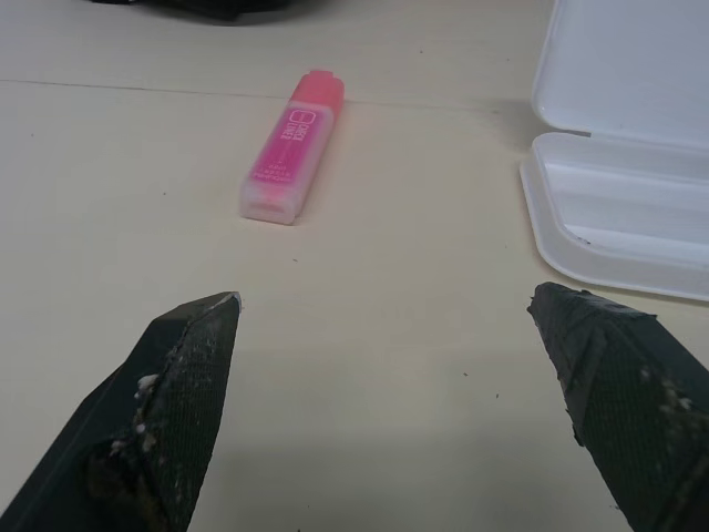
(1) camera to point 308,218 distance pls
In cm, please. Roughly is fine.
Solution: Somewhere near 19 cm.
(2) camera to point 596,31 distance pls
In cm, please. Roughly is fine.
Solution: Maybe 21 cm.
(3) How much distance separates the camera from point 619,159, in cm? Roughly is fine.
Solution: Close to 23 cm.
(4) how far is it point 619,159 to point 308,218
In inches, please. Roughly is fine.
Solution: ~7 in
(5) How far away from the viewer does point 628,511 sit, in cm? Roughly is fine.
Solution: It's roughly 7 cm from the lens.
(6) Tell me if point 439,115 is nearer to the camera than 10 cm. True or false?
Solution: False
